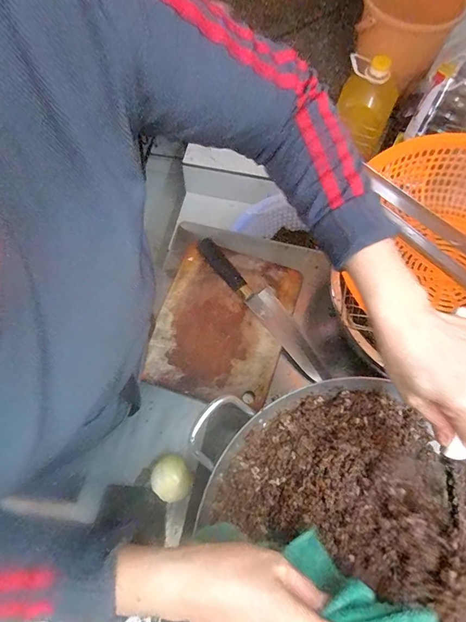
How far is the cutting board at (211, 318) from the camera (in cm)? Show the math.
Opposite edges: (243, 255), (199, 399)
Real size parallel to the image plane ≈ 24.8 cm
Size in the image = √((243 − 199)² + (399 − 255)²) = 151 px
Focal length ≈ 390 px
Distance = focal length × real size ÷ size in the image = 390 × 24.8 ÷ 151 = 64.1 cm
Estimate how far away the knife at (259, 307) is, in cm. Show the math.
Opposite edges: (206, 238), (329, 378)
Real size parallel to the image plane ≈ 31.0 cm
Size in the image = √((329 − 206)² + (378 − 238)²) = 186 px
Distance = focal length × real size ÷ size in the image = 390 × 31.0 ÷ 186 = 65.0 cm
